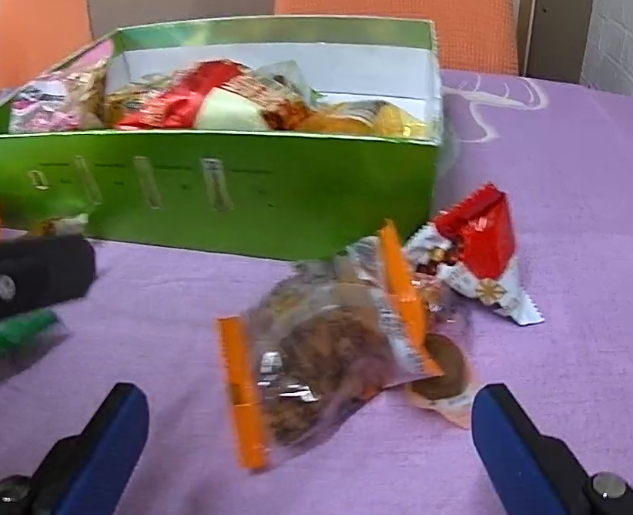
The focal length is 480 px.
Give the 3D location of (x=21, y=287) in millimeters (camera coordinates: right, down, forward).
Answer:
(-68, 7, 94)

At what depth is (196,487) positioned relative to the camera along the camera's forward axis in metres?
0.142

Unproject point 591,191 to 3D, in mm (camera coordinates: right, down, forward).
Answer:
(173, -42, 261)

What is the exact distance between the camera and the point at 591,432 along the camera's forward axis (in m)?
0.147

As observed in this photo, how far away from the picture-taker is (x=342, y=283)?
15.0 cm

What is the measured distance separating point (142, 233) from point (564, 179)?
0.255 m

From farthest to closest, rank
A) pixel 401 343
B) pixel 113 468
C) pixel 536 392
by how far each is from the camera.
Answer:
1. pixel 536 392
2. pixel 401 343
3. pixel 113 468

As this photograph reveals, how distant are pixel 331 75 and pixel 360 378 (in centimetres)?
27.5

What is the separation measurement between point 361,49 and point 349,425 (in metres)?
0.287

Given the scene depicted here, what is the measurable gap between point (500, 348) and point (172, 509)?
0.453ft

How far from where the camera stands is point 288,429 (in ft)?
0.484

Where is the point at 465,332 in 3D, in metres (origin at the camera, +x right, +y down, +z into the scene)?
(0.060, 0.030, 0.183)

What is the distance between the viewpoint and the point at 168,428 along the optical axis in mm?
159

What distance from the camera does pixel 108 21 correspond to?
29.39 inches

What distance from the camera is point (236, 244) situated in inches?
8.85

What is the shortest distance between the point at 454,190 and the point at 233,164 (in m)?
0.135

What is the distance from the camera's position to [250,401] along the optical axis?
161 millimetres

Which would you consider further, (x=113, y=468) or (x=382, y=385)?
(x=382, y=385)

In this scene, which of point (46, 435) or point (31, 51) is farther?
point (31, 51)

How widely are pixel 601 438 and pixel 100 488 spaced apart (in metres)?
0.164

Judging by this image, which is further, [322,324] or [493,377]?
[493,377]

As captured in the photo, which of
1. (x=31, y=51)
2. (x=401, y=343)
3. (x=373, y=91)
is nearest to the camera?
(x=401, y=343)

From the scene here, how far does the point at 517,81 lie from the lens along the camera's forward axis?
400 mm
